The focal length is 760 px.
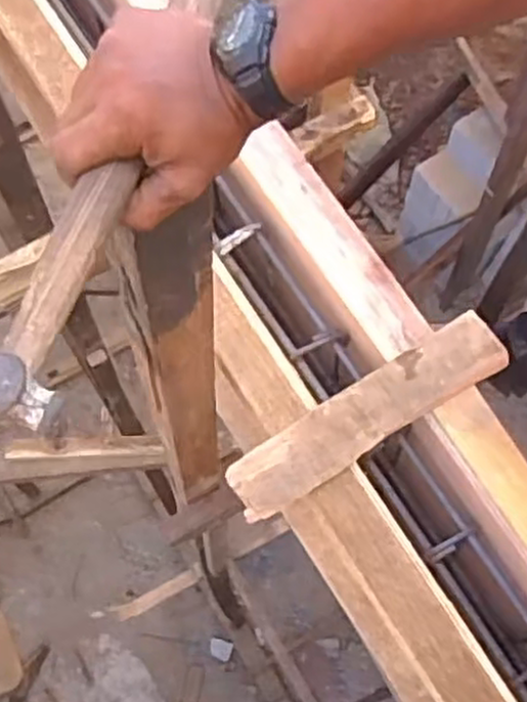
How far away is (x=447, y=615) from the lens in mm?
786

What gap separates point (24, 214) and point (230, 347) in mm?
553

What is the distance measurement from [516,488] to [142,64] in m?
0.60

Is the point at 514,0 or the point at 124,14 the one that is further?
the point at 124,14

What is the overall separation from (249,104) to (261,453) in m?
0.47

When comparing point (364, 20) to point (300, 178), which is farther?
point (300, 178)

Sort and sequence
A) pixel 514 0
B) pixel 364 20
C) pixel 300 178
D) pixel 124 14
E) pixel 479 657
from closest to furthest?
1. pixel 514 0
2. pixel 364 20
3. pixel 124 14
4. pixel 479 657
5. pixel 300 178

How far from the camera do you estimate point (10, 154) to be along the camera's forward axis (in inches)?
47.45

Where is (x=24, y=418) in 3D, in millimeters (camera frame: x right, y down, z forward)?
(-124, 37, 401)

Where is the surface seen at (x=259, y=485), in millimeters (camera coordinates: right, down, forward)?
(-3, 151, 832)

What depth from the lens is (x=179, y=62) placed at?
0.46 m

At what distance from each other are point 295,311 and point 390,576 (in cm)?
44.3

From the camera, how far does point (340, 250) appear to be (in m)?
0.97

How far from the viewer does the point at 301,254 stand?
39.36 inches

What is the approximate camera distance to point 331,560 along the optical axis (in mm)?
1128

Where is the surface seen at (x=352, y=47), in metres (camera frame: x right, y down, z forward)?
(0.047, -0.153, 0.416)

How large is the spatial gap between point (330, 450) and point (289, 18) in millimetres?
504

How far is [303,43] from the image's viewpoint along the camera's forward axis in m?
0.43

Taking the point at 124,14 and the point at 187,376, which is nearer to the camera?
the point at 124,14

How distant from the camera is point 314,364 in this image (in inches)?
43.61

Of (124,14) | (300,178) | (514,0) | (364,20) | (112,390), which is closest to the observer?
(514,0)

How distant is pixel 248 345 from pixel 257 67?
48.1cm

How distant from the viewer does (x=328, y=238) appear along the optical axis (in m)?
0.97
